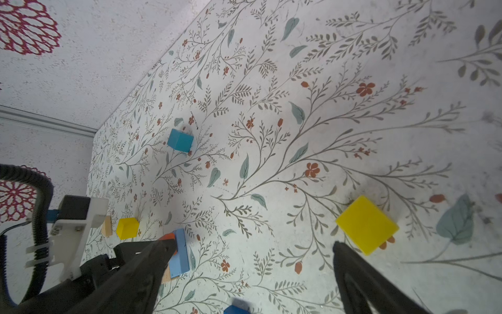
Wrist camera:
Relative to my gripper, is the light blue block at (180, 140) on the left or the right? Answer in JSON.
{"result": "left"}

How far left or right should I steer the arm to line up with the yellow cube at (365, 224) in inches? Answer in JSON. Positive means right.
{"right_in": 3.4}

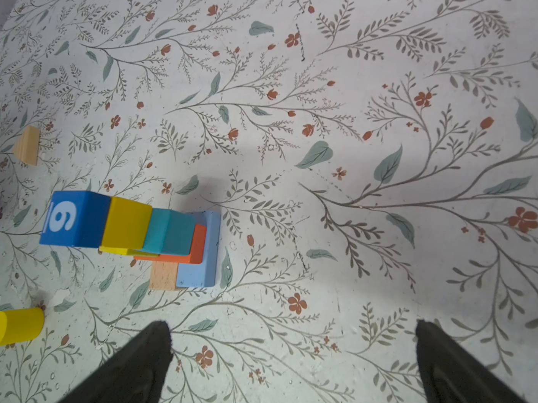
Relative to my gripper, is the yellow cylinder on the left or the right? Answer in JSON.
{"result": "left"}

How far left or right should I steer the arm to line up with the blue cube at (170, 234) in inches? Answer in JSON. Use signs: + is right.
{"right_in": -3.4}

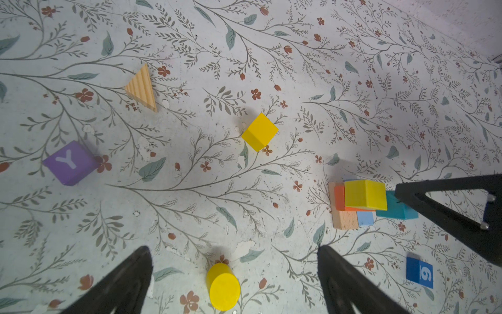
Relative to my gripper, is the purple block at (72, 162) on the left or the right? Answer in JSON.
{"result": "left"}

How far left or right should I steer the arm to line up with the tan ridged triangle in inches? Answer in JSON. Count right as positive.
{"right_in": -4.3}

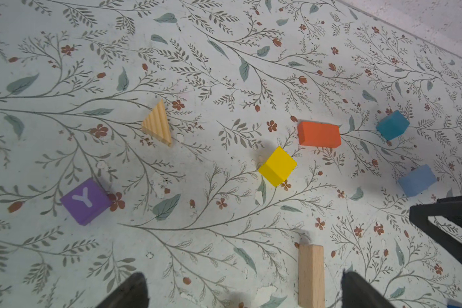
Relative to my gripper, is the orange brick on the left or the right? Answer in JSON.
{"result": "right"}

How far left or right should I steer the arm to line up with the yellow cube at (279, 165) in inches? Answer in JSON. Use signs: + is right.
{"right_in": 1.6}

